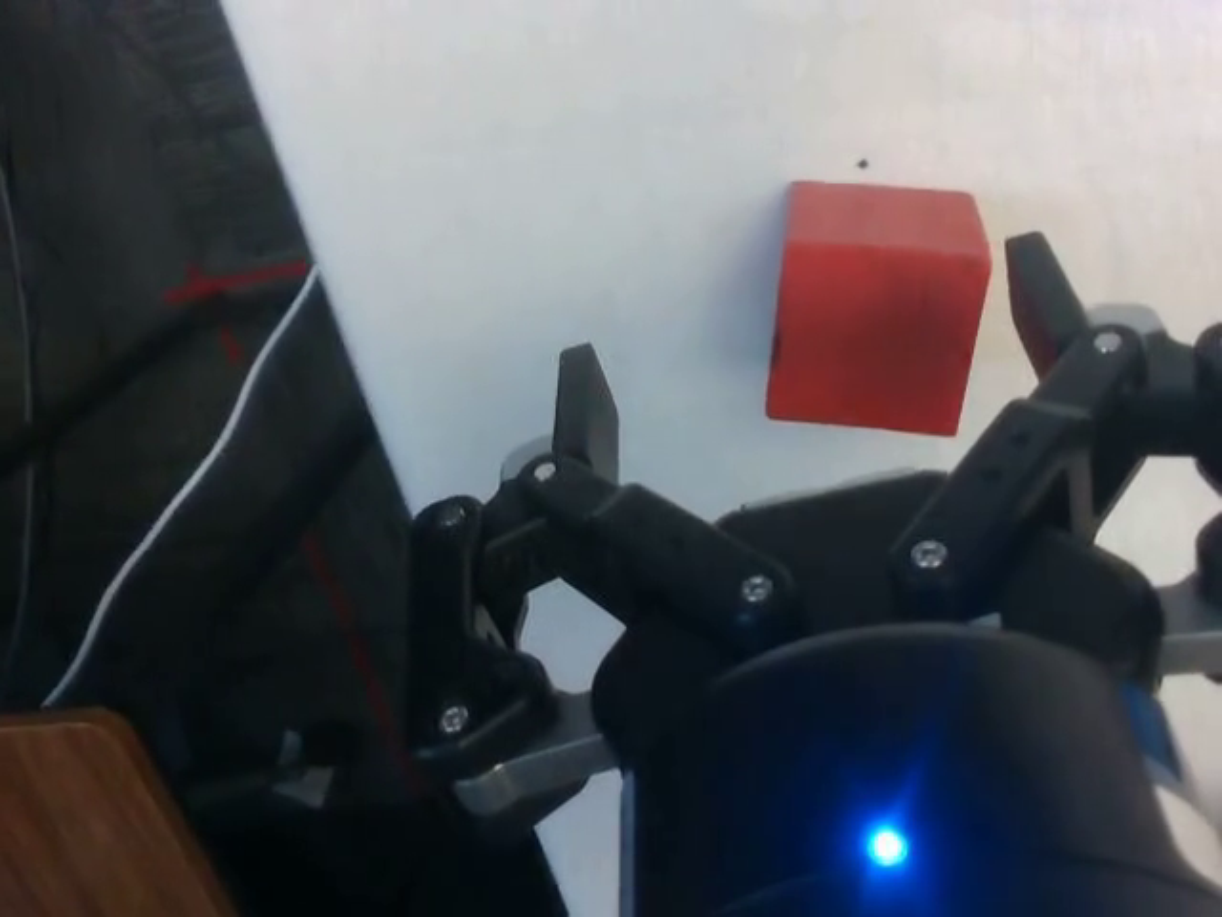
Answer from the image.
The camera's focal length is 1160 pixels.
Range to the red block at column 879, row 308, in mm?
282 mm
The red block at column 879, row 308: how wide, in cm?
4.8 cm
